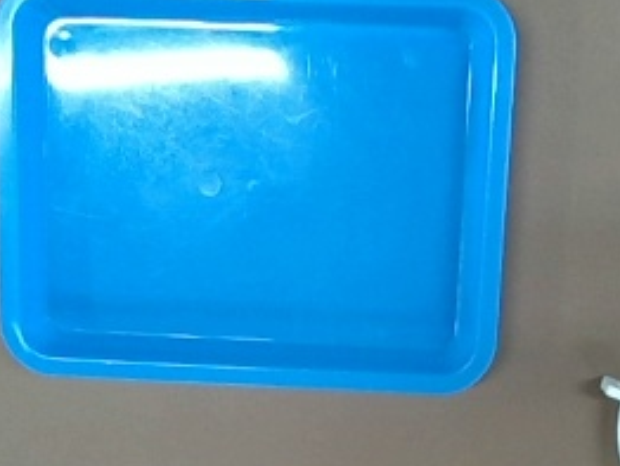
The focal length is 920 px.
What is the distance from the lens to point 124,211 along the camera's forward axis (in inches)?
24.94

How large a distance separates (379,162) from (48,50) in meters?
0.234

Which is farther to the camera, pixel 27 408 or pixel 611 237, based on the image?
pixel 27 408

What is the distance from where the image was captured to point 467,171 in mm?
614

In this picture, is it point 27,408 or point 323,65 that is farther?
point 27,408

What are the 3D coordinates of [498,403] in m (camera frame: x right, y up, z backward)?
(0.132, -0.119, -0.634)

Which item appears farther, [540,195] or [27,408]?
[27,408]

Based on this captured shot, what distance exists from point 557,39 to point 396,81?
0.357 ft

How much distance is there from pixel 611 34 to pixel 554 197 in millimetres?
112

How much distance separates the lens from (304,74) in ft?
2.016

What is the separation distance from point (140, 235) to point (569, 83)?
0.306 m

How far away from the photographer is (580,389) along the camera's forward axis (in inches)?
24.76

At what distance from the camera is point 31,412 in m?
0.657

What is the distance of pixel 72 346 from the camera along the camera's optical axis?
634 mm

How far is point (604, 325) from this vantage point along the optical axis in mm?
622

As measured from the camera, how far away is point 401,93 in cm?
61.2

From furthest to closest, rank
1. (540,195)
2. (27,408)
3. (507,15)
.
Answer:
(27,408)
(540,195)
(507,15)

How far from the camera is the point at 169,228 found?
2.077 ft

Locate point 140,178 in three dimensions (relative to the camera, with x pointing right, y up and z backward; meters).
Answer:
(-0.115, 0.037, -0.630)

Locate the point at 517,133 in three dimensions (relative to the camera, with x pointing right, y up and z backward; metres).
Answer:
(0.138, 0.066, -0.611)

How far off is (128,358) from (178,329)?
39 mm

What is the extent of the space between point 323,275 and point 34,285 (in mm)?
198

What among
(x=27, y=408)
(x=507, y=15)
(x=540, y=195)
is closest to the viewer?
(x=507, y=15)
